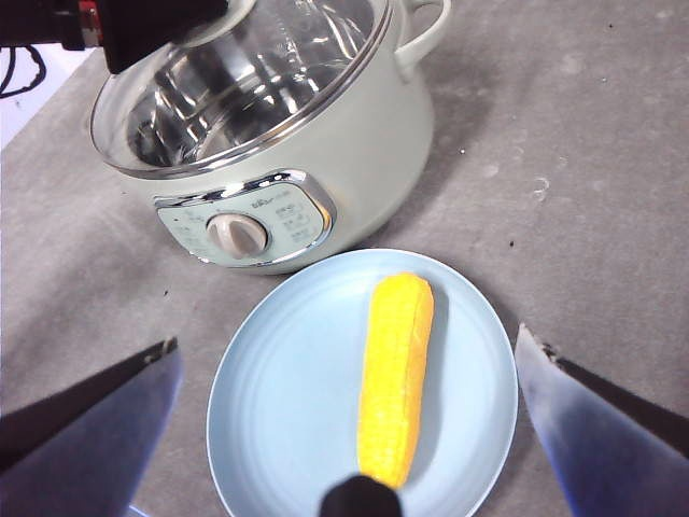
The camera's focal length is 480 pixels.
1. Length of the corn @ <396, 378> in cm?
approximately 12.3 centimetres
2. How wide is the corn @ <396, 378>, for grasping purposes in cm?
approximately 3.6 centimetres
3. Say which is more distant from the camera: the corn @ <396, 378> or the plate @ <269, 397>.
the plate
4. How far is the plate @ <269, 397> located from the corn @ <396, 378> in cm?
approximately 10.7 centimetres
